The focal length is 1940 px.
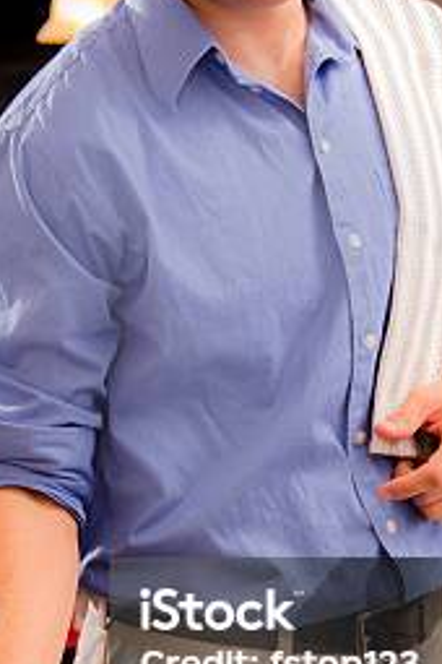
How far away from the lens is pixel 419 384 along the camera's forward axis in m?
1.64

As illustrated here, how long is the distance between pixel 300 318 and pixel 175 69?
0.23 metres

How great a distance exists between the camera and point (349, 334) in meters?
1.61

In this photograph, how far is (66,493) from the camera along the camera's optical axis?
1.50 meters

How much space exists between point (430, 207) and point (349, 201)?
9 cm

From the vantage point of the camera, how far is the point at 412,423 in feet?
5.25

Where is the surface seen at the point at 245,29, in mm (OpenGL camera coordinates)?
(21, 257, -1659)

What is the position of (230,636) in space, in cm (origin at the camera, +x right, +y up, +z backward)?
(1, -25, -157)

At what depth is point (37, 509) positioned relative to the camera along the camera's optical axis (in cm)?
149

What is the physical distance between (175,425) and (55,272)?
0.52ft

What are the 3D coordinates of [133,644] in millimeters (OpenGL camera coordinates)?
(-72, -257, -1591)

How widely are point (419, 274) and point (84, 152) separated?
0.32 m

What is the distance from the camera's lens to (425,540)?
5.35 ft

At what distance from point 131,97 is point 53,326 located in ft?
0.69

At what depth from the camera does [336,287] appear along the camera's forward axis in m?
1.61

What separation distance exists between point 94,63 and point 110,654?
49 centimetres

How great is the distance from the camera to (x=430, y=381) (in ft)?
5.43

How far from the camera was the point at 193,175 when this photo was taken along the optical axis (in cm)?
158
